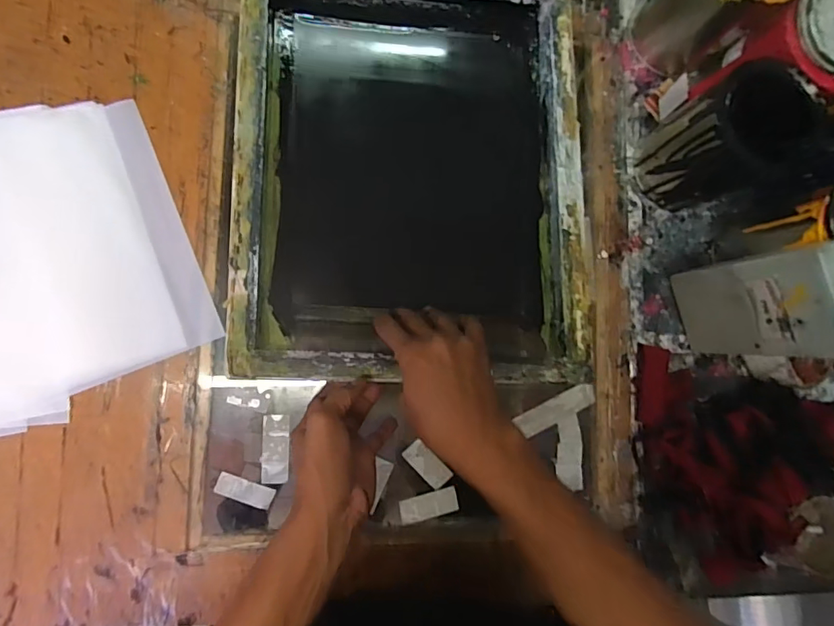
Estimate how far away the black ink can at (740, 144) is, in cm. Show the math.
Edges: (644, 198), (807, 87)
True size: about 20.7 cm
Apparent size = sqrt((807 - 644)^2 + (198 - 87)^2) = 197 px
Focal length: about 490 px
Depth = focal length * true size / apparent size = 490 * 20.7 / 197 = 51.5 cm
